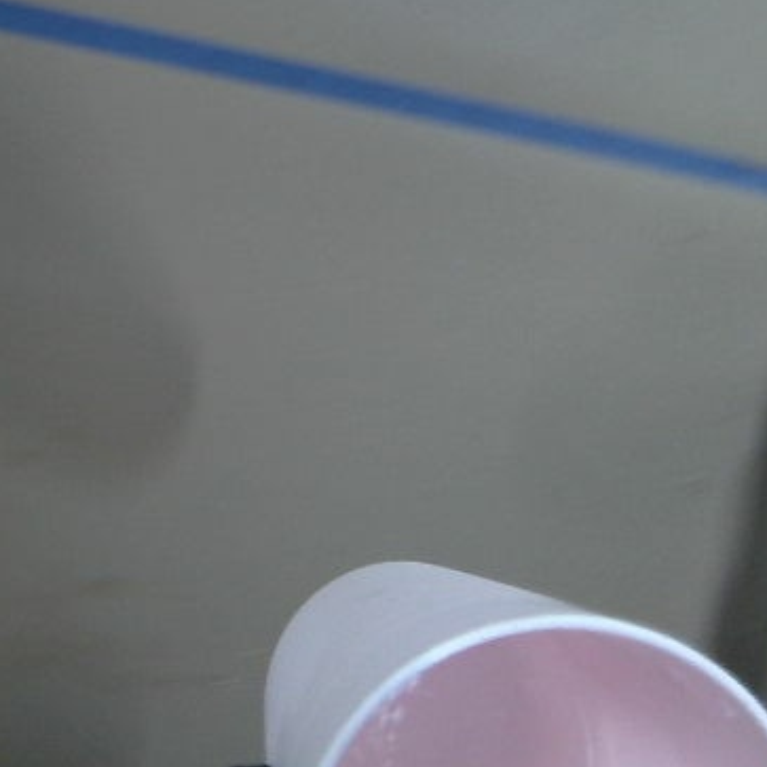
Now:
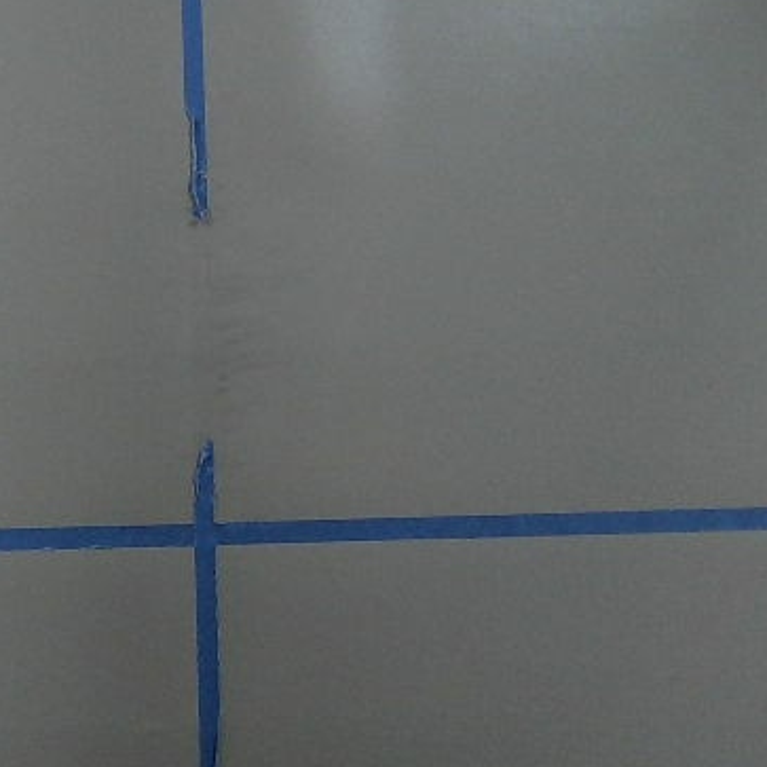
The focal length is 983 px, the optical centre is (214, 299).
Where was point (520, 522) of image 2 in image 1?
[313, 78]
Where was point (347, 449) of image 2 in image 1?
out of view
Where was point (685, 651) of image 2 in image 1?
[478, 288]
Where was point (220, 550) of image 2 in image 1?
out of view
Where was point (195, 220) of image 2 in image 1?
out of view
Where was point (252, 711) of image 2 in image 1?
out of view
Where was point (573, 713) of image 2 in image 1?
[320, 335]
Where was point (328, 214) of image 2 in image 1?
out of view
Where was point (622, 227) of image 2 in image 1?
out of view
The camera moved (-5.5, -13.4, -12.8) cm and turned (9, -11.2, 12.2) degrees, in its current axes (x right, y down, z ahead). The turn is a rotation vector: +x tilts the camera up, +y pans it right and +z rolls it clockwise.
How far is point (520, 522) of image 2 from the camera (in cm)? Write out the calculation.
Match in image 1: (313, 78)
Lens distortion: small
With the camera's turn undone = (313, 78) rotated by (-9, 11.2, -12.2) degrees = (474, 194)
Shift in y = 194 - 522 = -328 px
Pixels from centre = 194 - 299 = -105 px
Depth = (focal length * move down - pixels from centre * move ahead) / shift = (983 * (-13.4) - (-105) * (-12.8)) / (-328) = (-13172.2 - 1344) / (-328) = -14516.2 / (-328) = 44.3 cm
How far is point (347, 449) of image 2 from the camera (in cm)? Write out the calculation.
Match in image 1: out of view, so can't triangulate
Depth by eye ~ 45.1 cm
